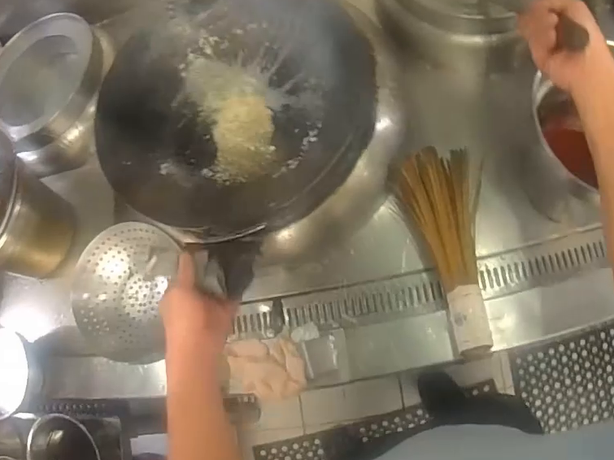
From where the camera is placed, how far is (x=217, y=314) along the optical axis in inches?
21.53

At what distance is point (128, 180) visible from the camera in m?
0.704

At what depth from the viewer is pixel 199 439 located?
17.96 inches

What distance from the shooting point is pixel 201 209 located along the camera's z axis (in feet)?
2.363

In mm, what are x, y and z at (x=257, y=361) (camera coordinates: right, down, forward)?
(-71, 194, 711)

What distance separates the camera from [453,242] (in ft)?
2.226

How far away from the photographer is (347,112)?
690mm

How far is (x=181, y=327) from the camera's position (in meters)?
0.520

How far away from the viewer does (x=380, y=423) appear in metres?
1.355

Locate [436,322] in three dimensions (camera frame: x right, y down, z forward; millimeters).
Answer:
(186, 137, 697)

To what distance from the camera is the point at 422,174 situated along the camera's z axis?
72.3 cm

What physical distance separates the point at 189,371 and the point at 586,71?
50.2 centimetres

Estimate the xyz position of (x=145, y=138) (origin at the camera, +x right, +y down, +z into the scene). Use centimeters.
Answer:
(-25.9, -14.3, 75.9)
